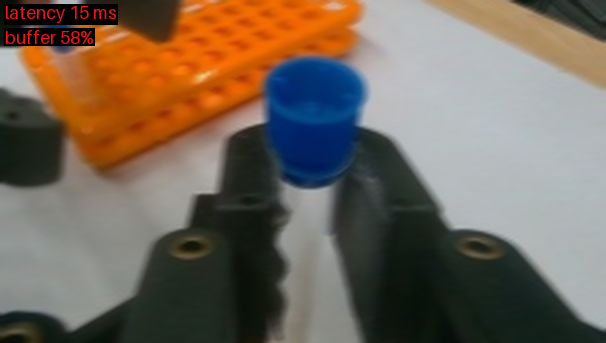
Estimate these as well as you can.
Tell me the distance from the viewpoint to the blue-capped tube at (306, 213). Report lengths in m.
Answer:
0.085 metres
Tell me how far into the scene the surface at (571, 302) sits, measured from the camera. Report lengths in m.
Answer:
0.286 metres
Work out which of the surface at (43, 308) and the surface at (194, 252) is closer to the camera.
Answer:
The surface at (194, 252)
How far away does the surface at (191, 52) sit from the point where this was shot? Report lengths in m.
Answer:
0.354 metres
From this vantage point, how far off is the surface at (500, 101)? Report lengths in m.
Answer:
0.394 metres
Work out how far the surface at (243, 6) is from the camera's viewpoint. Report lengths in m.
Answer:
0.395 metres
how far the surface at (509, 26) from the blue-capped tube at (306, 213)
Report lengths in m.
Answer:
0.479 metres
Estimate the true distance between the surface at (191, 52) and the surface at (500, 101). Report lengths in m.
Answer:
0.233 metres
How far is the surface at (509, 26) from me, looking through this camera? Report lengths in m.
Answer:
0.497 metres
